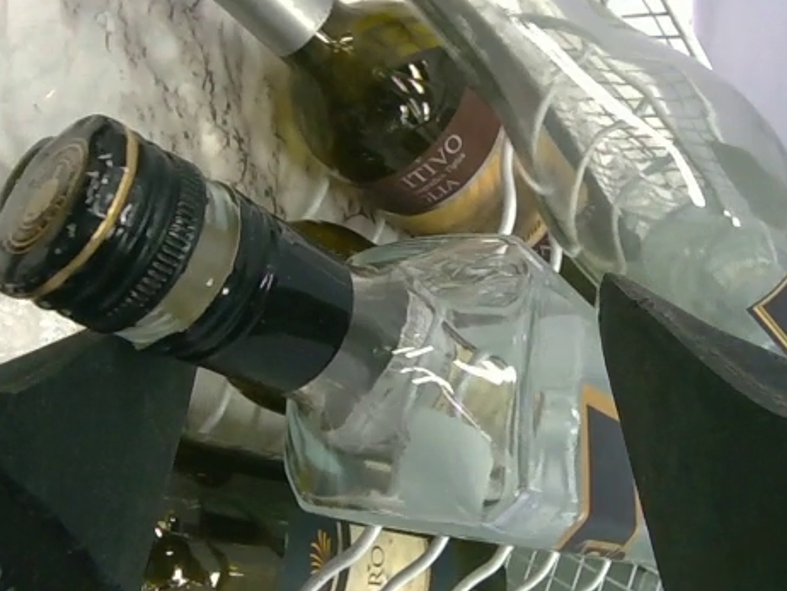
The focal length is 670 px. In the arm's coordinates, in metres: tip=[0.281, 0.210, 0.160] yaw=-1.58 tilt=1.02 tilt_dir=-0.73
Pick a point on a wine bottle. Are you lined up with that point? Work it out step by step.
Wine bottle: at (389, 114)
Going straight down, the gripper lands at: (399, 291)
Offset right in the image ≈ 0.071 m
Offset up in the image ≈ 0.035 m
Image right, in the arm's axes = (cos(yaw), sin(yaw)) = (cos(-1.58), sin(-1.58)) = (-0.009, -1.000)
Image up, in the arm's axes = (-sin(yaw), cos(yaw)) = (1.000, -0.009)
Move = offset right × image right + offset up × image up = 0.071 × (-0.009, -1.000) + 0.035 × (1.000, -0.009) = (0.034, -0.071) m
Target = tip + move = (0.281, 0.210) + (0.034, -0.071) = (0.315, 0.139) m
Distance to move = √(0.034² + (-0.071)²) = 0.079 m
Lined up (within 0.02 m)? 0.079 ≥ 0.02, so no
